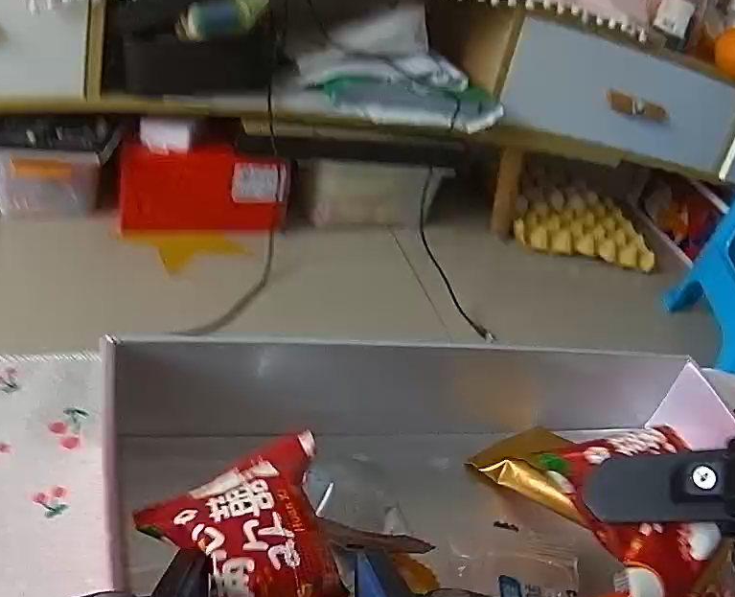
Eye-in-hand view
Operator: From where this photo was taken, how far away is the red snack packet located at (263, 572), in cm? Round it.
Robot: 13 centimetres.
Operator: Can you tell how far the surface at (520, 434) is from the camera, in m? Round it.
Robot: 0.28 metres.
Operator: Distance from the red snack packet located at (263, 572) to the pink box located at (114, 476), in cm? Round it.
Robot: 6 centimetres.
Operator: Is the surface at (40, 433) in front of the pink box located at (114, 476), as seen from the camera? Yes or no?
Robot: No.
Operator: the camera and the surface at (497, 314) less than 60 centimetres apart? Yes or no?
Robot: No.
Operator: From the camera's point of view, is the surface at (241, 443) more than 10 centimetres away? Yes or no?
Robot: Yes.
